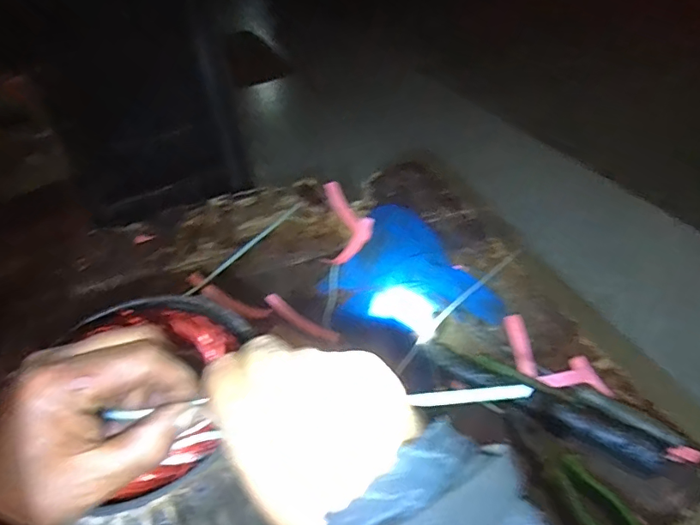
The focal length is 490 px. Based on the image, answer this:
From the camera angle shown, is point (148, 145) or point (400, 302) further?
point (148, 145)

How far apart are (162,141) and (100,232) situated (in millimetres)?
434

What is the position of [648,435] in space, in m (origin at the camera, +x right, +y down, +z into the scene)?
(0.308, 0.178, 0.502)

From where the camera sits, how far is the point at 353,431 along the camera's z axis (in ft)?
0.77

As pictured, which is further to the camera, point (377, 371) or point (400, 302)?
point (400, 302)

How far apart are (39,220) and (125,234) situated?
0.13 meters

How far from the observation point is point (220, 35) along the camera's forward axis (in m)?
1.12

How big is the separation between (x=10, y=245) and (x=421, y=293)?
0.66 metres

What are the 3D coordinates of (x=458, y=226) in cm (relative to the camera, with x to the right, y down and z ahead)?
(17.9, -6.0, 80.7)

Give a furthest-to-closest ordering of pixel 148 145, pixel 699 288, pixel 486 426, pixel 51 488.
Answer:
pixel 699 288
pixel 148 145
pixel 486 426
pixel 51 488

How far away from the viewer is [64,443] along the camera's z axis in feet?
0.77

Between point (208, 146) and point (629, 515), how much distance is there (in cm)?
116.9

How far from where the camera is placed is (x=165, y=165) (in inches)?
48.31

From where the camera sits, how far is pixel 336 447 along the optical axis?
23.3cm

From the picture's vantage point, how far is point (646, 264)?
4.719ft

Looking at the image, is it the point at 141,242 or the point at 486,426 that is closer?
the point at 486,426

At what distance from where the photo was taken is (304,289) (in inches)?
28.10

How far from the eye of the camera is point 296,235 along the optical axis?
0.80 metres

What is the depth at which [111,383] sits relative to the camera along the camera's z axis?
245 millimetres

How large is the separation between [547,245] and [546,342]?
41.52 inches

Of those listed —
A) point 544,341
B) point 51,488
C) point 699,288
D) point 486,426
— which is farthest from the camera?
point 699,288

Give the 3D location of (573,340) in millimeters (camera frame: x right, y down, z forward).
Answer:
(283, 98, 619)

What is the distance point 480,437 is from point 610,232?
47.60 inches
